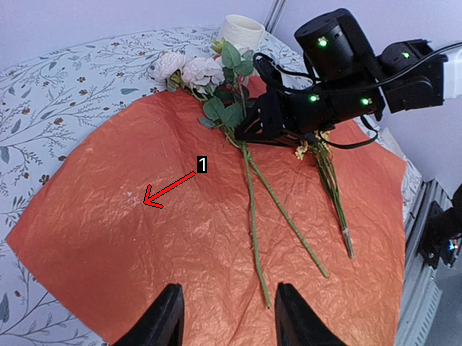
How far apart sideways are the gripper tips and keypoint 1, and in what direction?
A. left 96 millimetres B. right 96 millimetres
A
